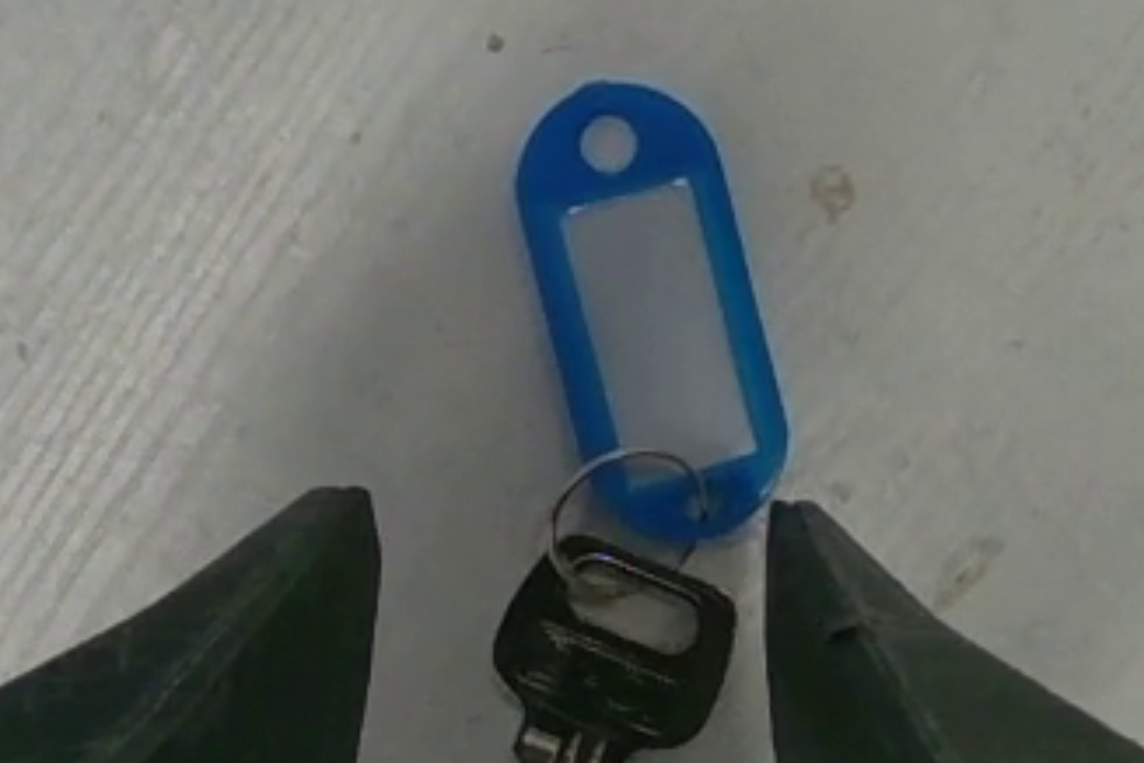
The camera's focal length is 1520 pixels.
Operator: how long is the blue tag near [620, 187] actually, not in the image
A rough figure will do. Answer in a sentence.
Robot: The longest side of the blue tag near [620, 187] is approximately 2 in.
